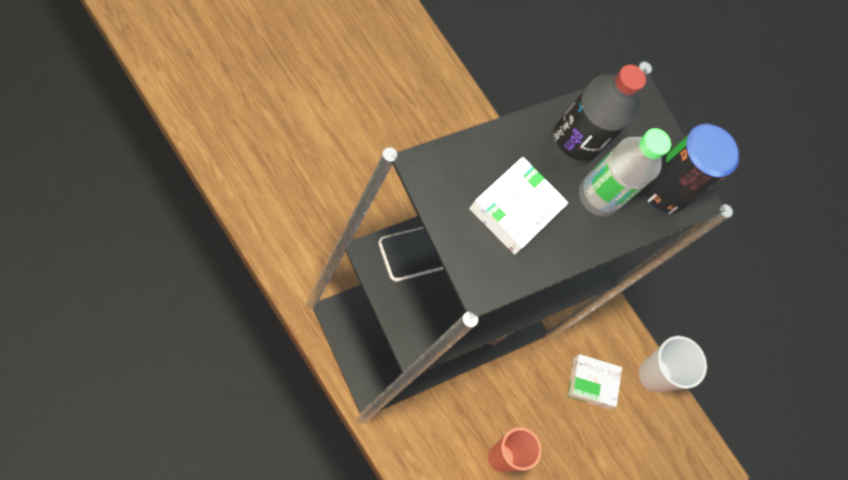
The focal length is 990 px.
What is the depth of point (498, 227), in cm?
114.0
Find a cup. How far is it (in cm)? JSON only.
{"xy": [675, 364], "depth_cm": 182.2}
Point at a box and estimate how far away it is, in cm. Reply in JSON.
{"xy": [518, 205], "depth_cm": 114.7}
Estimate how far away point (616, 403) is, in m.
1.76
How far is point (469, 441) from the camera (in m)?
1.70
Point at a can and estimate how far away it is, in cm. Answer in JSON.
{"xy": [692, 168], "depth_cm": 112.6}
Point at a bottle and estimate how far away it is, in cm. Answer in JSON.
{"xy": [623, 172], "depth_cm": 110.6}
